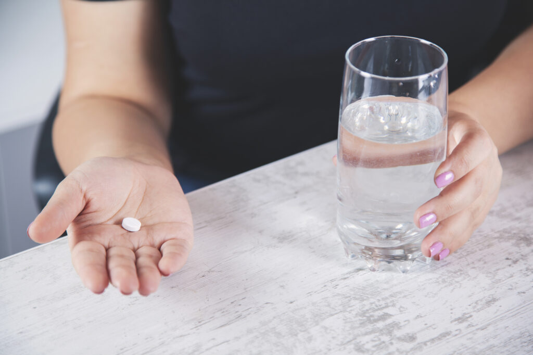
the drinking glass at pixel 390,146 width (m) = 0.068
approx. length of the drinking glass at pixel 390,146 (m) = 0.148
